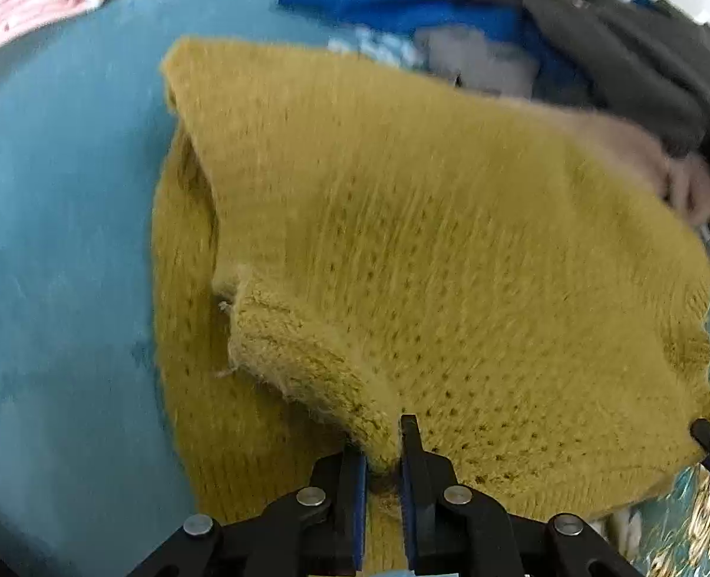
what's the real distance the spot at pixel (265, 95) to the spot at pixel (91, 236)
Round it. Roughly 11 centimetres.
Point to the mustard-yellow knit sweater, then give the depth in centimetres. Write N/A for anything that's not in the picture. (437, 259), 15 centimetres
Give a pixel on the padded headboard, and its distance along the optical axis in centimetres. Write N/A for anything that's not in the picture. N/A
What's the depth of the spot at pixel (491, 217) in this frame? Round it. Roughly 16 centimetres.
